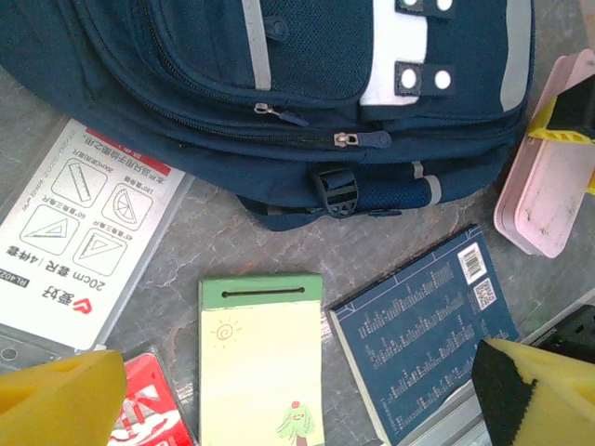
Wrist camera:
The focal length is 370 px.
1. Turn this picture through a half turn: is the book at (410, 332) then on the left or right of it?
left
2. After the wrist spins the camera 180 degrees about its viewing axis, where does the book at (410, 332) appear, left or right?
left
